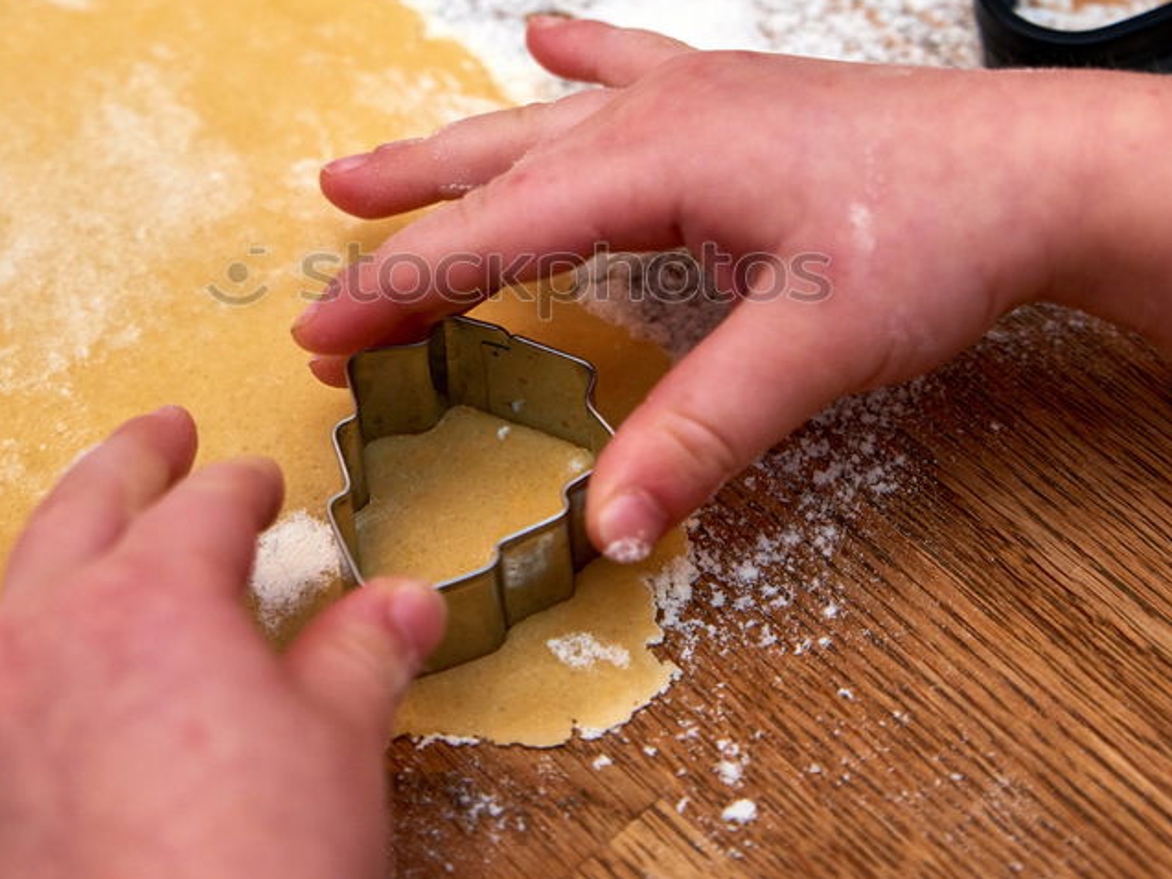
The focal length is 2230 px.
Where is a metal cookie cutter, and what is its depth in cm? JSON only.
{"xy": [508, 398], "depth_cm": 37.4}
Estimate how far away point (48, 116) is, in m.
0.427
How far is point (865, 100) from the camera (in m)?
0.353
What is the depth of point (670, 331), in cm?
39.1
